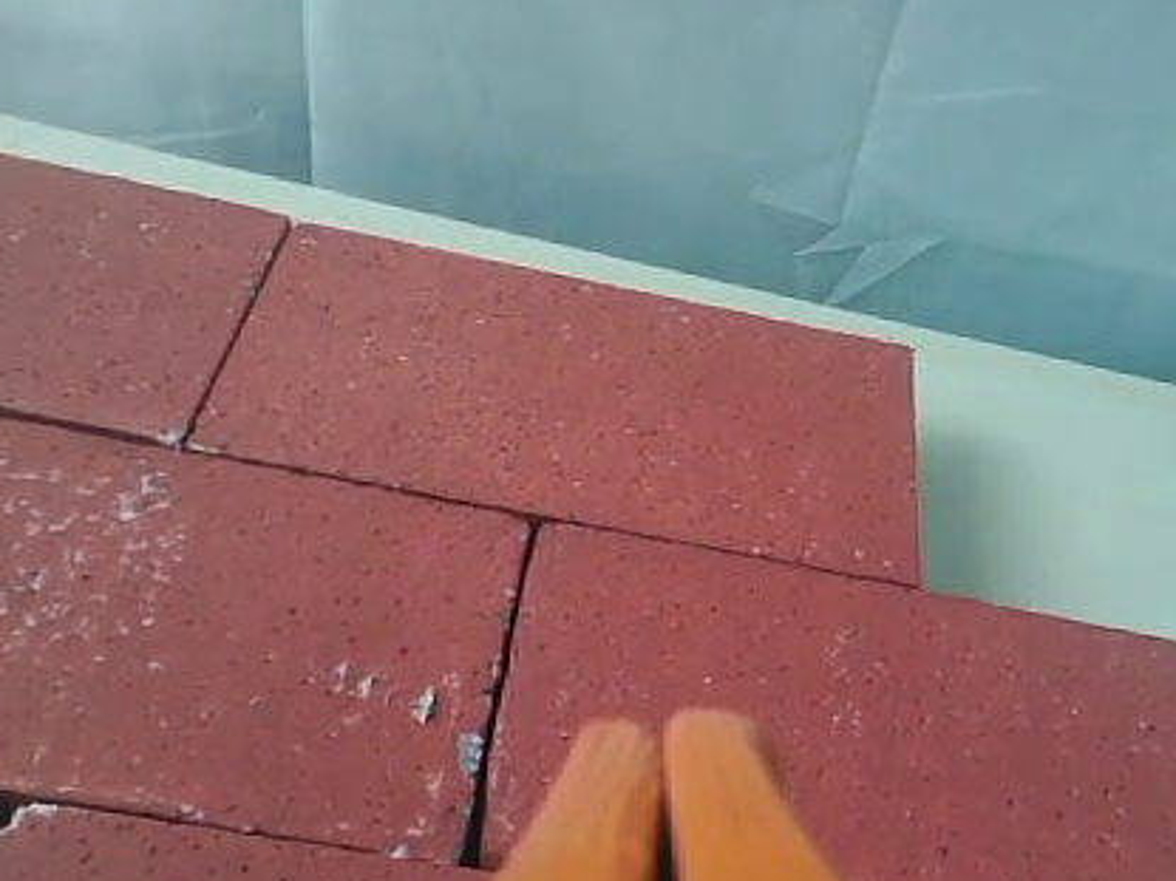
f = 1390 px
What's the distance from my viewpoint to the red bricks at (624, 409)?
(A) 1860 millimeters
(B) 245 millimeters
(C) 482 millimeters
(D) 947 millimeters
C
